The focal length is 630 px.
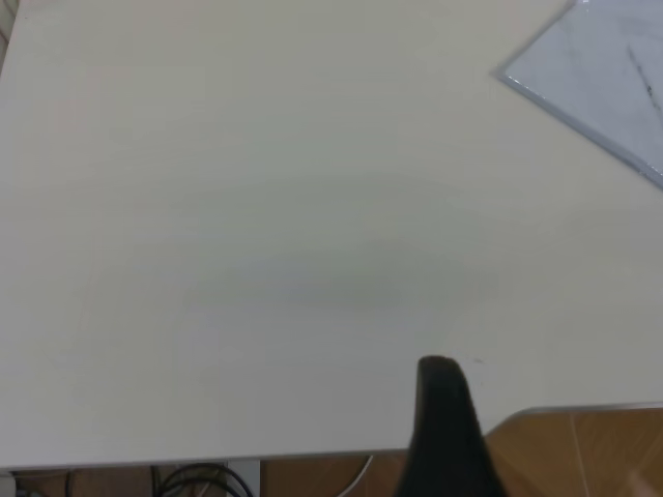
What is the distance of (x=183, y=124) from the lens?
0.57 meters

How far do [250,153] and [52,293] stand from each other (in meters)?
0.20

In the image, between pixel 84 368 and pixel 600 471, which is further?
pixel 600 471

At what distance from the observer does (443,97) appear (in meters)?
0.58

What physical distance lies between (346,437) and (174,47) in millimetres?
396

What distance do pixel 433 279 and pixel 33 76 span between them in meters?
0.41

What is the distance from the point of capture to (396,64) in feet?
1.95

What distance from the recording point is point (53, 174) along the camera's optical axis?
547 mm

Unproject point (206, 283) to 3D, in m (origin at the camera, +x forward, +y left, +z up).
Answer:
(0.503, 0.104, -0.022)

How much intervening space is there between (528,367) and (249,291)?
0.720 ft

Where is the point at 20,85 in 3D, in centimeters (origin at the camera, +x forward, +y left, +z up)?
(58.8, 29.2, 15.7)

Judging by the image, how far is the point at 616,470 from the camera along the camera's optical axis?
49.13 inches

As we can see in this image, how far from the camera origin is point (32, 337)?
486 mm

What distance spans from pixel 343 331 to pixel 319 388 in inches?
1.85

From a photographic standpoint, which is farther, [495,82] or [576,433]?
[576,433]

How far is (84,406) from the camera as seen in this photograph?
0.46m

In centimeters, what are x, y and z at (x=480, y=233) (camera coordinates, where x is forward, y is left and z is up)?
(51.8, -11.6, 1.8)

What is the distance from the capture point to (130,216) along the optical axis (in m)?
0.53

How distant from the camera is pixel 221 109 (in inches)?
22.60

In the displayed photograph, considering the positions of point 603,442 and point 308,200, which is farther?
point 603,442

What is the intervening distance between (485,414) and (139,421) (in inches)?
9.75
